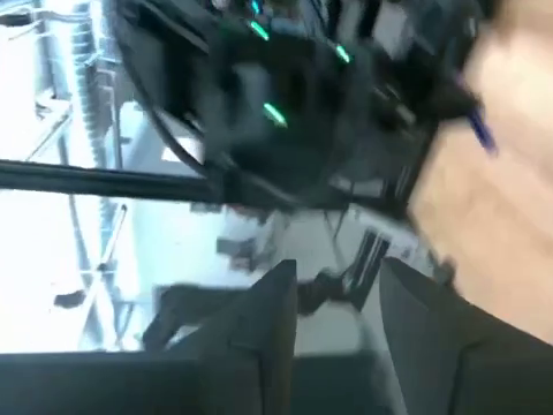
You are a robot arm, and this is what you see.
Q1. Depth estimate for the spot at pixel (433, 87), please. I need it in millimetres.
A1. The depth is 267 millimetres.

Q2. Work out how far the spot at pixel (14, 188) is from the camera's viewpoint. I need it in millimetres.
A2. The spot at pixel (14, 188) sits about 562 millimetres away.

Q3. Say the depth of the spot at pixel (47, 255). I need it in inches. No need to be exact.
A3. I'd estimate 162 inches.

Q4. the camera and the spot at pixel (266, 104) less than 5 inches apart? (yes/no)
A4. No.

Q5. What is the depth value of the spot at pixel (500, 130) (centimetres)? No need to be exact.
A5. I'd say 45 centimetres.

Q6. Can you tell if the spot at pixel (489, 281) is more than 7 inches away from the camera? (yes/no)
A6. Yes.

